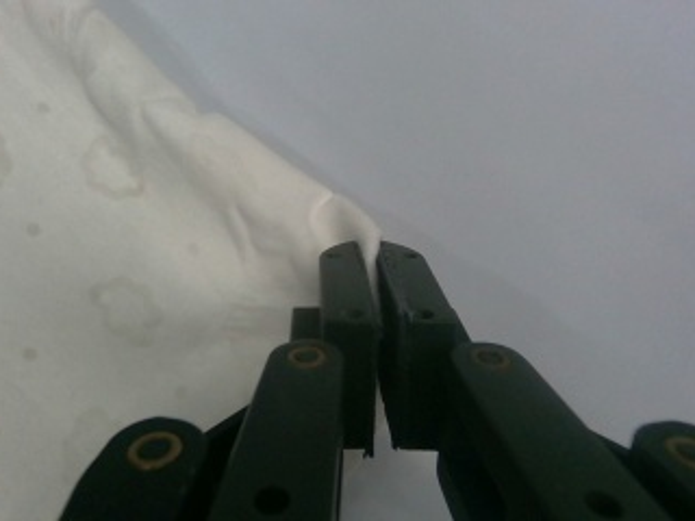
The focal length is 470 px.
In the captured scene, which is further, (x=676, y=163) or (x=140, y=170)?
(x=676, y=163)

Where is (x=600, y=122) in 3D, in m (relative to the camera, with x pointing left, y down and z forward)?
(-0.075, -0.041, 0.144)

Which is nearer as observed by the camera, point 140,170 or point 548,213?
point 140,170

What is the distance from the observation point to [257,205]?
0.09m

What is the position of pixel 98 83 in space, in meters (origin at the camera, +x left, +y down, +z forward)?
(0.054, -0.038, 0.099)

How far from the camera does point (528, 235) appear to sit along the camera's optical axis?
0.13 metres

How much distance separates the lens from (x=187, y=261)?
9.3 cm

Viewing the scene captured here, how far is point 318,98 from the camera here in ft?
0.46

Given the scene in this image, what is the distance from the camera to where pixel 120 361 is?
8.9 cm

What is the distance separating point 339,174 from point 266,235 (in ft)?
0.15

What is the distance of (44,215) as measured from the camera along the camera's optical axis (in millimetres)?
94

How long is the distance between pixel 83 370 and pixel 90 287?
0.02 metres

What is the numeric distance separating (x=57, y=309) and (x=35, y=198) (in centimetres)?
2.4

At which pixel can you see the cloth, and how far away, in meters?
(81, 218), 0.094 meters

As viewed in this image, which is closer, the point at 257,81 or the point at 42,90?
the point at 42,90

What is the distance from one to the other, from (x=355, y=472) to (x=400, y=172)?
0.262 feet

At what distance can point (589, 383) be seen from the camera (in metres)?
0.12

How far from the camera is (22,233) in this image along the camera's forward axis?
9.3cm
